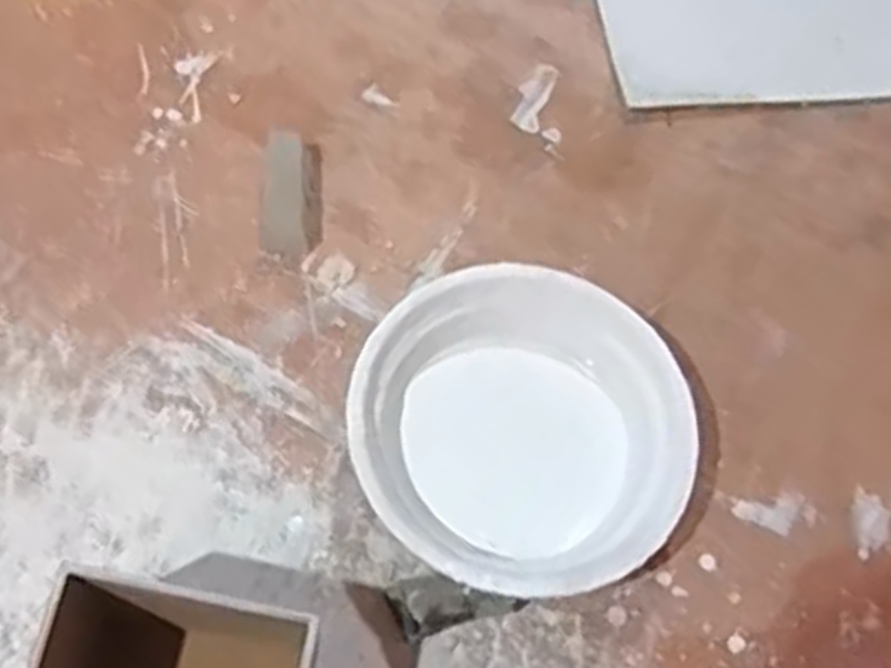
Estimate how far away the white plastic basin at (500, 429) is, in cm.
54.8
